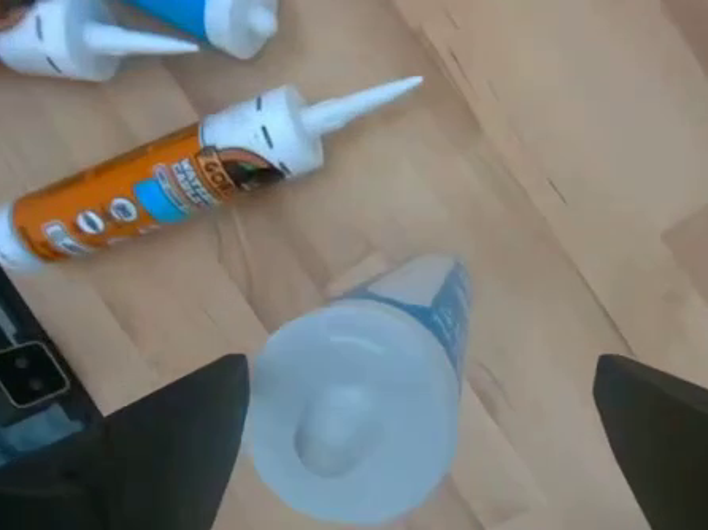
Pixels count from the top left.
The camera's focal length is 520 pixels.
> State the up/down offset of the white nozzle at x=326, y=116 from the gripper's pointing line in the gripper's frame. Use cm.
up by 4.5
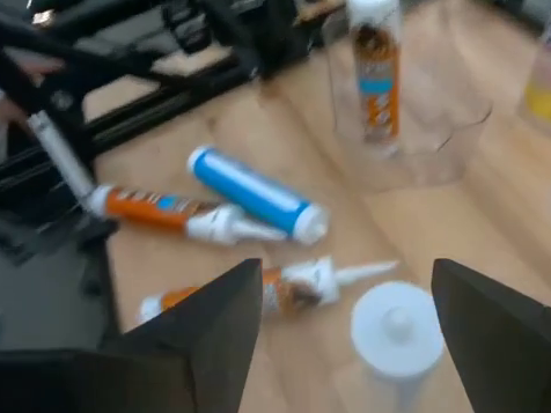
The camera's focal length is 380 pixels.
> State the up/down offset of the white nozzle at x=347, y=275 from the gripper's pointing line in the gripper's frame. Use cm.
down by 15.4
